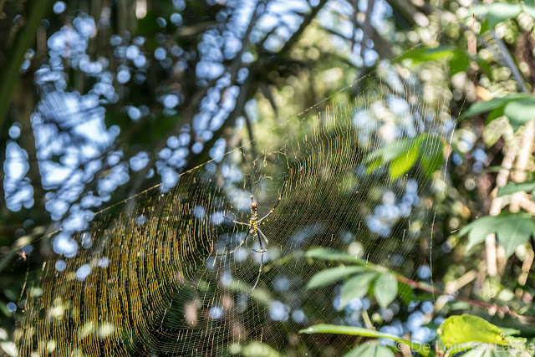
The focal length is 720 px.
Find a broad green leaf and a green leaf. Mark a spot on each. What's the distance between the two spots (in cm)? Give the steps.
Broad green leaf: at (468, 331), depth ≈ 80.6 cm
Green leaf: at (491, 104), depth ≈ 86.1 cm
Gap in the image plane ≈ 26.3 cm
Depth gap = 86.1 − 80.6 = 5.5 cm
Total distance = √(gap in the image plane² + depth gap²) = √(26.3² + 5.5²) = 26.9 cm
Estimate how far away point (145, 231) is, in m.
1.278
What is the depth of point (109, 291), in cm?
126.5
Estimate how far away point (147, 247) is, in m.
1.280
